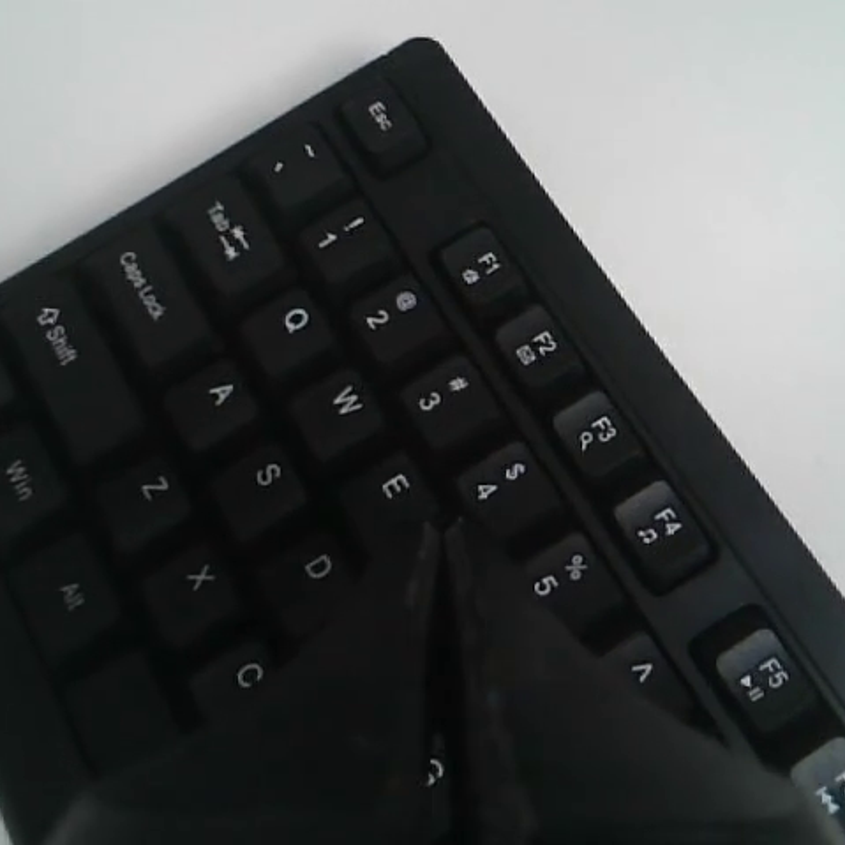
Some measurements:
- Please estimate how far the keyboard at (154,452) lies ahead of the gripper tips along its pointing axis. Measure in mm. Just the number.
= 45
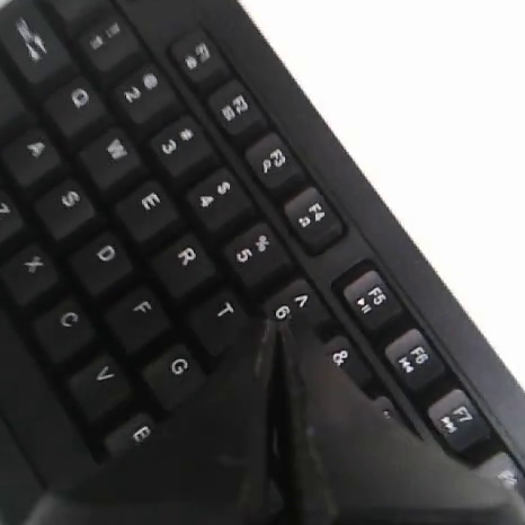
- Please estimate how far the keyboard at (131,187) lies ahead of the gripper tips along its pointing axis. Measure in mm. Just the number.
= 54
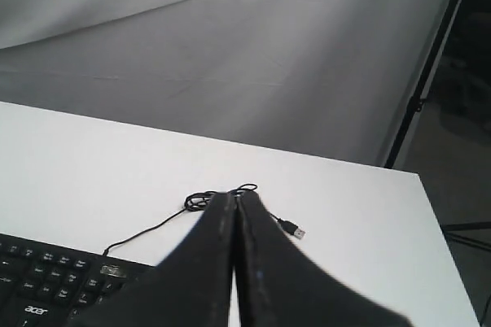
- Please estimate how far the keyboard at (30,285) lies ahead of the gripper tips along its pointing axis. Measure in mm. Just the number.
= 243
